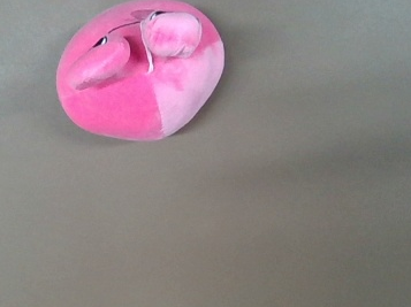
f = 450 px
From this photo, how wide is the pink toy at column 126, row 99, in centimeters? 17.2 cm
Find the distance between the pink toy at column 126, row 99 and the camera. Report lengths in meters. 0.418 m
